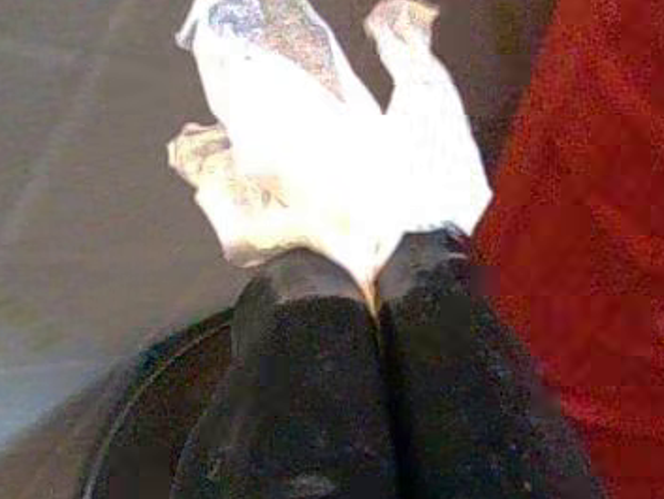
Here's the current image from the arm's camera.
Operator: Q: distance between pixel (405, 228) and pixel (506, 243)?
a: 45 centimeters
b: 24 centimeters
c: 13 centimeters
Robot: b
Operator: Could you tell me how far apart pixel (294, 330) and pixel (510, 228) really are?
a: 12 centimeters
b: 26 centimeters
c: 38 centimeters
d: 18 centimeters
Robot: b
Operator: Camera distance of pixel (510, 228)?
a: 69 centimeters
b: 31 centimeters
Robot: b
Operator: Is pixel (119, 59) farther from the camera than pixel (294, 330), or is it the other way around?
a: pixel (294, 330)
b: pixel (119, 59)
Robot: b
Operator: Based on this photo, what's the distance between pixel (46, 147) and pixel (119, 59)?
a: 5 centimeters
b: 2 centimeters
Robot: a
